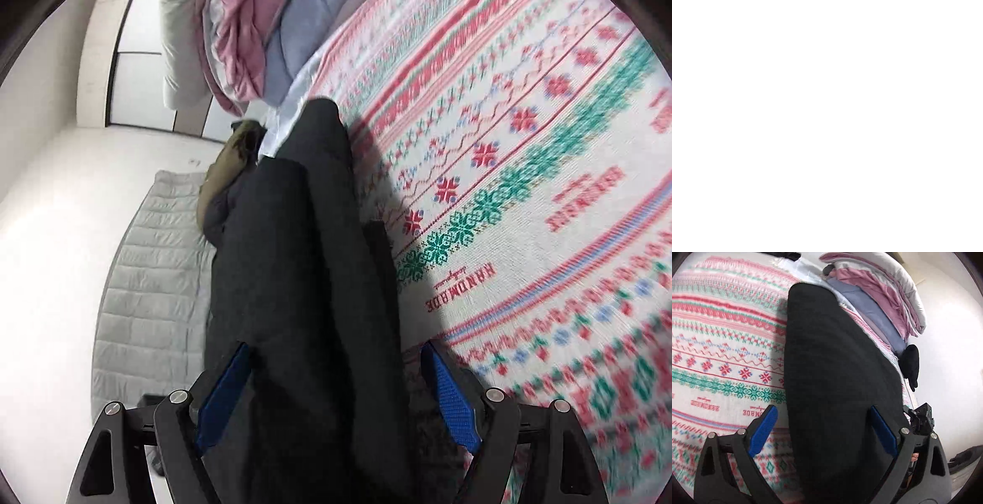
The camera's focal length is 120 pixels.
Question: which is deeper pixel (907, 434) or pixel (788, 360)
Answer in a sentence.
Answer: Pixel (788, 360), it's more distant.

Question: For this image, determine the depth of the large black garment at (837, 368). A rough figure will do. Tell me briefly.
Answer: Somewhere near 12 centimetres.

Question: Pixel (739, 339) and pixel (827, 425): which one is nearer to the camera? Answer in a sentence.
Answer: That would be pixel (827, 425).

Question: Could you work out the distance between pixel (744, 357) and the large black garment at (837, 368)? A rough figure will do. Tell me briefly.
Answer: 12 centimetres or so.

